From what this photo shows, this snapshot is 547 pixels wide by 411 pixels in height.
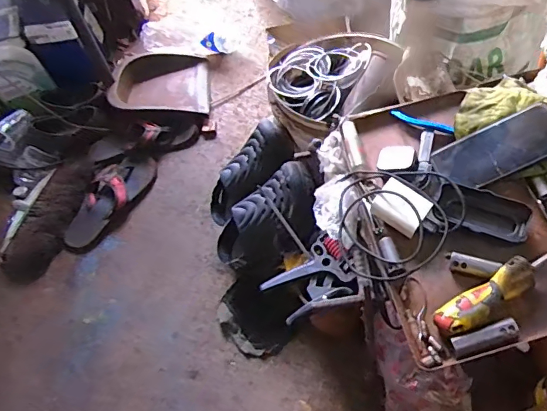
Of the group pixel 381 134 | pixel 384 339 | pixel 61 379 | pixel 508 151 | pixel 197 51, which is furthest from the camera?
pixel 197 51

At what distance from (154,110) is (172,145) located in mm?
116

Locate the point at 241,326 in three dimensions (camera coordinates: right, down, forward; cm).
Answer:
(-5.2, 22.1, 89.2)

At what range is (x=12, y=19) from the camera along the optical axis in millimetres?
1323

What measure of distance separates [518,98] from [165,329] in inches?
29.37

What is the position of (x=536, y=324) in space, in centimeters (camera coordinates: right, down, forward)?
(27.6, 12.5, 44.3)

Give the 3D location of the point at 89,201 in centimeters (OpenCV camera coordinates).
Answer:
(-40.5, -1.7, 113.0)

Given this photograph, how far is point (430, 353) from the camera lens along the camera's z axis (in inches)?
17.98

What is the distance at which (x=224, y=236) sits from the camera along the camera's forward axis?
0.93m

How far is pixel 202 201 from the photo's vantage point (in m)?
1.11

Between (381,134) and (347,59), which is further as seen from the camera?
(347,59)

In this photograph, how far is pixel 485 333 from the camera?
0.44 meters

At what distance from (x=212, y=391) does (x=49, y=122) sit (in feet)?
2.63

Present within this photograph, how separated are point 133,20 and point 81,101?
317 millimetres

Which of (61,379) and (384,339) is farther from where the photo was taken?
(61,379)

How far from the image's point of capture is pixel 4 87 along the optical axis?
4.075ft

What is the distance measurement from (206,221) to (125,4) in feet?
2.48

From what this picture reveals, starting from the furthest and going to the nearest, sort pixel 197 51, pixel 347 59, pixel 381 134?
pixel 197 51 > pixel 347 59 > pixel 381 134

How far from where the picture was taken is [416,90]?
0.66m

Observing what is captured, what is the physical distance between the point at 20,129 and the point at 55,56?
0.22 metres

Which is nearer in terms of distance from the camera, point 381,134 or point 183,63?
point 381,134

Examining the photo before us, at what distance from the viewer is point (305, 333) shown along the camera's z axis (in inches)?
33.70

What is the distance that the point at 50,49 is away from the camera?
1.26 metres
